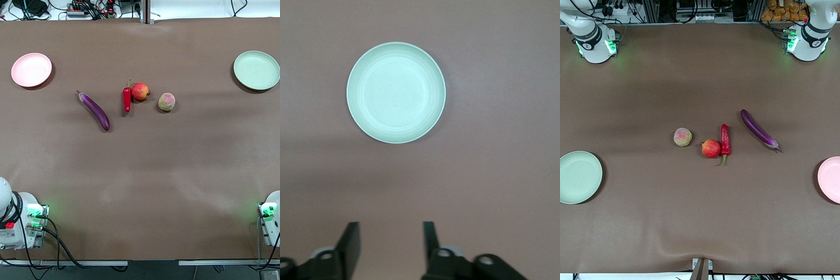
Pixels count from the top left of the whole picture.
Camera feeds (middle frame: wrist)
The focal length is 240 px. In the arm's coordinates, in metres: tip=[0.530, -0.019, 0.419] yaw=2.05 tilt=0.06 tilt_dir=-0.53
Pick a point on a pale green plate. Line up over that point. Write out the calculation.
Pale green plate: pixel (396, 92)
Where the gripper would land: (408, 147)
Gap right in the image ≈ -0.028 m
Gap up in the image ≈ 0.129 m
Image right, in the arm's axes = (cos(yaw), sin(yaw)) = (cos(2.05), sin(2.05)) = (-0.461, 0.887)
Image up, in the arm's axes = (-sin(yaw), cos(yaw)) = (-0.887, -0.461)
Move = gap right * image right + gap up * image up = -0.028 * (-0.461, 0.887) + 0.129 * (-0.887, -0.461) = (-0.102, -0.084) m
Goal = tip + move = (0.530, -0.019) + (-0.102, -0.084) = (0.428, -0.103) m
Length of the move = sqrt((-0.102)^2 + (-0.084)^2) = 0.132 m
Lined up before moving (within 0.02 m)? 0.132 >= 0.02, so no
